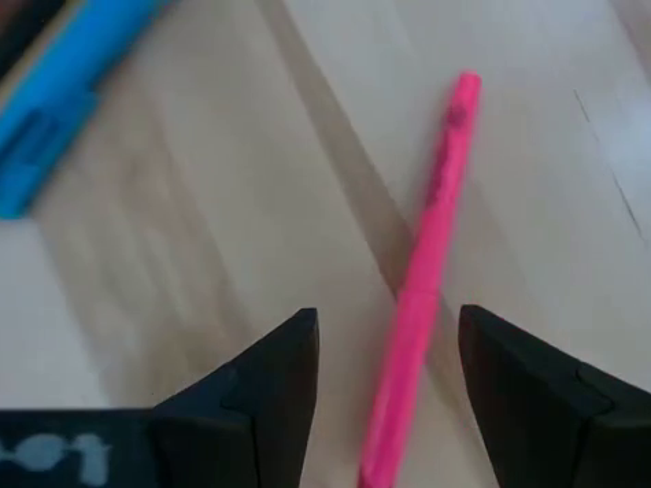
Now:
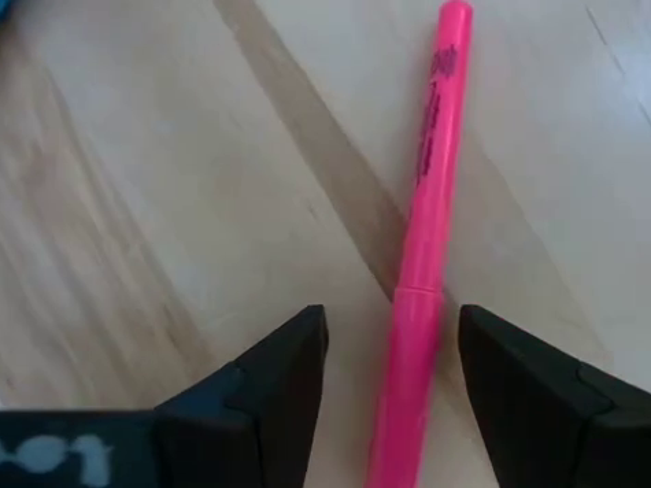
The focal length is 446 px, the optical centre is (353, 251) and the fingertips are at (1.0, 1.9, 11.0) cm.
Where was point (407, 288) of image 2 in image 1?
[412, 291]
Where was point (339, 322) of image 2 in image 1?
[354, 322]
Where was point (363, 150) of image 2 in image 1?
[385, 179]
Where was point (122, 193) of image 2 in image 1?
[196, 198]
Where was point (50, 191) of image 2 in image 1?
[140, 191]
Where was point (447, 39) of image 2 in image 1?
[460, 101]
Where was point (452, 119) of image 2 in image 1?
[456, 162]
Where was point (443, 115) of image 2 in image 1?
[451, 157]
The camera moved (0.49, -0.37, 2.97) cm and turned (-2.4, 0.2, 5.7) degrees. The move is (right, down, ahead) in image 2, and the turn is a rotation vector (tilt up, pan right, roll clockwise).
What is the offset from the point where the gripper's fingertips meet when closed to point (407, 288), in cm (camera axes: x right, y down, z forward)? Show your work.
Match in image 1: (412, 291)
Lens distortion: small
With the camera's turn undone = (412, 291) rotated by (2.4, -0.2, -5.7) degrees = (413, 266)
Parallax in y = 266 - 288 = -22 px
Pixels from centre = 266 - 251 = 15 px
Depth = (focal length * move down - pixels from centre * move ahead) / parallax = (446 * (-0.37) - 15 * 2.97) / (-22) = (-165.02 - 44.55) / (-22) = -209.57 / (-22) = 9.5 cm
Right of the camera = (x - centre x) * depth / focal length = (407 - 353) * 9.5 / 446 = 1.2 cm
Down from the camera = (y - centre y) * depth / focal length = (288 - 251) * 9.5 / 446 = 0.8 cm
Offset = (right, down, depth) - fingertips = (1.2, 0.8, 9.5) - (1.0, 1.9, 11.0) = (0.2, -1.1, -1.5) cm
Between the fingers? maybe
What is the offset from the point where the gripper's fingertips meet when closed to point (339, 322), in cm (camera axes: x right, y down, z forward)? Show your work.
Match in image 1: (354, 322)
Lens distortion: small
With the camera's turn undone = (354, 322) rotated by (2.4, -0.2, -5.7) degrees = (359, 303)
Parallax in x = 359 - 339 = 20 px
Pixels from centre = 359 - 353 = 6 px
Depth = (focal length * move right - pixels from centre * move ahead) / parallax = (446 * 0.49 - 6 * 2.97) / 20 = (218.54 - 17.82) / 20 = 200.72 / 20 = 10.0 cm
Right of the camera = (x - centre x) * depth / focal length = (339 - 353) * 10.0 / 446 = -0.3 cm
Down from the camera = (y - centre y) * depth / focal length = (322 - 251) * 10.0 / 446 = 1.6 cm
Offset = (right, down, depth) - fingertips = (-0.3, 1.6, 10.0) - (1.0, 1.9, 11.0) = (-1.3, -0.3, -1.0) cm
Between the fingers? yes
